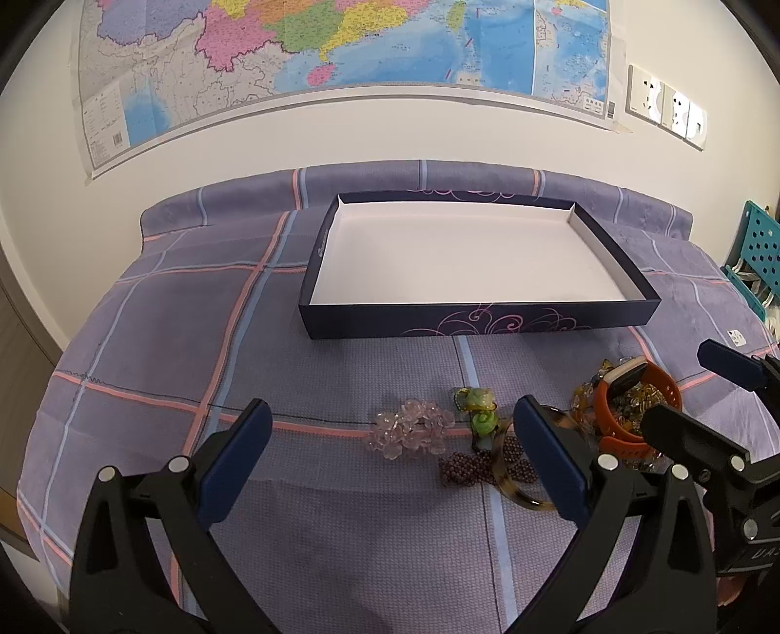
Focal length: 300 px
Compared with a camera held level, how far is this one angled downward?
46°
